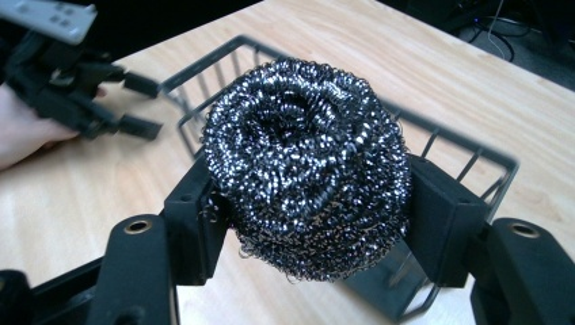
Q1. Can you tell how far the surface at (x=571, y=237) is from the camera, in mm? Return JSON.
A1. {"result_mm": 238}

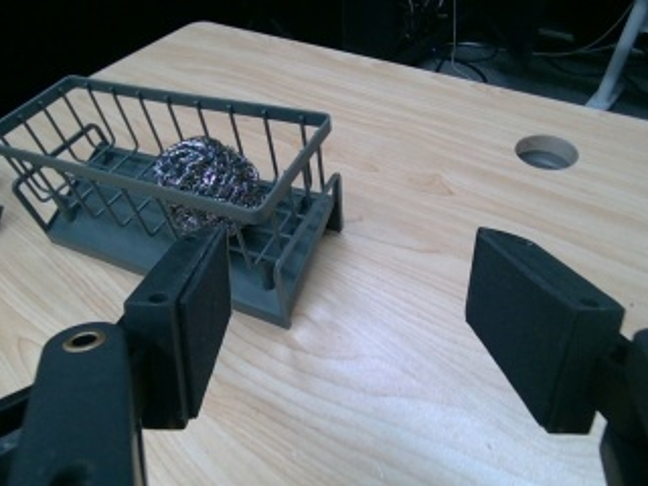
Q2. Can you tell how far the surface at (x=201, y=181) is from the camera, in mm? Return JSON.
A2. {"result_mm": 247}

